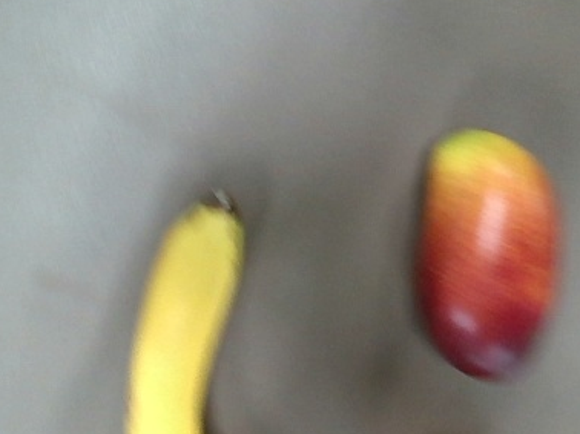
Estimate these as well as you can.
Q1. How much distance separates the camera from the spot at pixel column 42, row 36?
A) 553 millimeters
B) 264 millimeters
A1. B) 264 millimeters

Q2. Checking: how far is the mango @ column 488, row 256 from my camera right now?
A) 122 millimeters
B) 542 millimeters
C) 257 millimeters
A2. C) 257 millimeters

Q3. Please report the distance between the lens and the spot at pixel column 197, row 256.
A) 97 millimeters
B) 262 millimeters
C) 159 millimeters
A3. B) 262 millimeters

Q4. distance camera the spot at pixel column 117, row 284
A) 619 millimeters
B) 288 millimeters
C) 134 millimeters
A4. B) 288 millimeters

